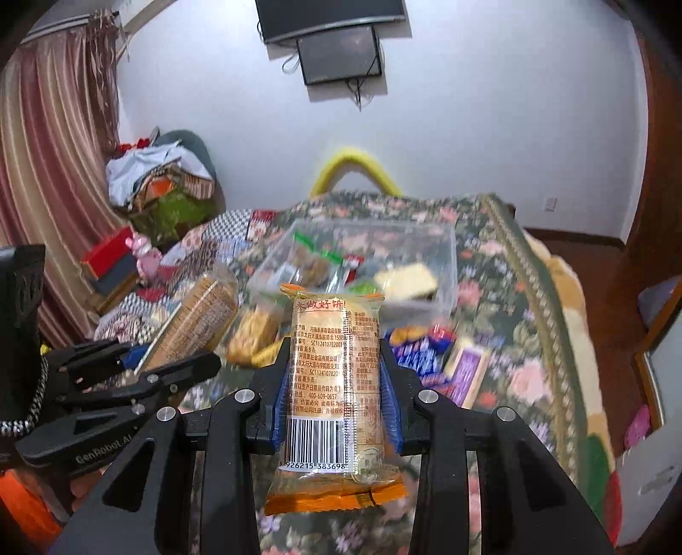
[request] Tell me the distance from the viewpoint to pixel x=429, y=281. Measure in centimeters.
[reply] Around 32.1 centimeters
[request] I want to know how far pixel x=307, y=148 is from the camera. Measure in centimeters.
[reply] Around 134.9 centimeters
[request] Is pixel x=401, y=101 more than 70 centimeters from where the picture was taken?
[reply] Yes
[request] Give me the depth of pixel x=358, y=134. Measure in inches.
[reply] Around 48.9 inches
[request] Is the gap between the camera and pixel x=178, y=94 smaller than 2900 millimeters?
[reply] Yes
